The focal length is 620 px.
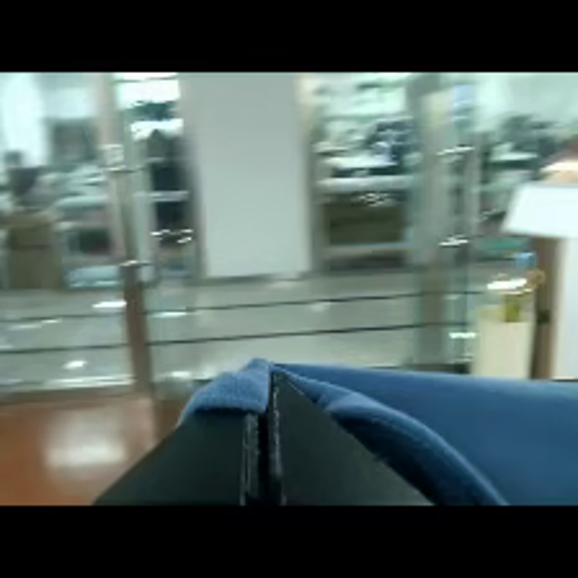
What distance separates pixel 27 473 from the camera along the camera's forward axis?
129.0 cm

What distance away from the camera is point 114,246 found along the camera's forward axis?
1.829m

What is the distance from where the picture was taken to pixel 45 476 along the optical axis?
4.193 feet

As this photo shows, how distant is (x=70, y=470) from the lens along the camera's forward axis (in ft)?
4.242

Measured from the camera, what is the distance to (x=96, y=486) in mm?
1234
